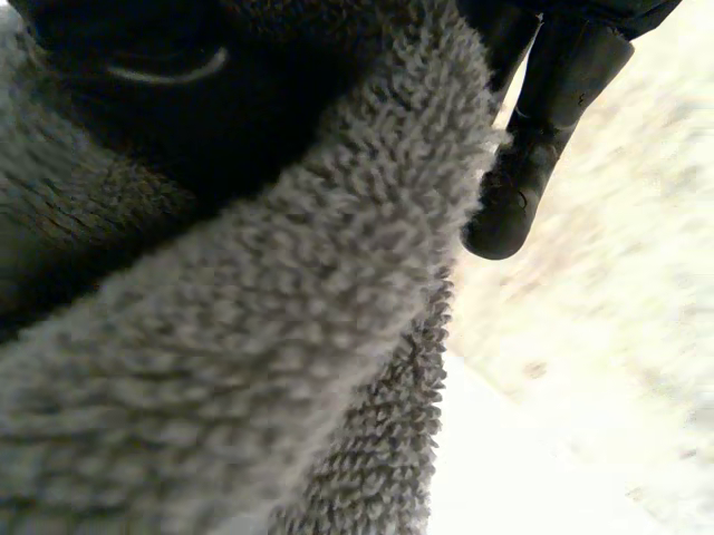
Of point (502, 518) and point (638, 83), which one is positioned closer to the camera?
point (502, 518)

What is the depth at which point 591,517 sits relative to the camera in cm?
50.4

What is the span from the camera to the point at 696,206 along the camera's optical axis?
1.823 ft

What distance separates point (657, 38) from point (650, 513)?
0.63m

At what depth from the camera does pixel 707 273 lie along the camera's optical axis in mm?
551

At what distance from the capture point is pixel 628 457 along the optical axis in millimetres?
591

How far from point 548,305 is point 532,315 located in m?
0.03

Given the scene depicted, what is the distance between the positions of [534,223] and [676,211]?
0.569 feet

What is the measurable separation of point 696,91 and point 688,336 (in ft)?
1.03

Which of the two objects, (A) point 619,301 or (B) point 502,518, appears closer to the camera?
(B) point 502,518

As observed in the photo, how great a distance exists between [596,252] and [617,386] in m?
0.19

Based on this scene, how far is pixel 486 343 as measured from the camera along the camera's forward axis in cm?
68.5

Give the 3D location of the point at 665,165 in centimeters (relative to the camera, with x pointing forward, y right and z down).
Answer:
(57.2, 41.1, -13.0)

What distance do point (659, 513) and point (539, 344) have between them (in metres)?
0.26

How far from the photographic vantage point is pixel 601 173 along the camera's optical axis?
60.9cm

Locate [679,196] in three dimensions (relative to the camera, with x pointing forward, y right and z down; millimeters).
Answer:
(564, 424, -87)

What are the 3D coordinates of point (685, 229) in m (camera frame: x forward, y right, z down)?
(0.562, 0.429, -0.045)

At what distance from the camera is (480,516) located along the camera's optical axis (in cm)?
41.5

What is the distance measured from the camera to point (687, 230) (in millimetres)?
560

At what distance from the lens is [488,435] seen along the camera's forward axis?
1.786 ft
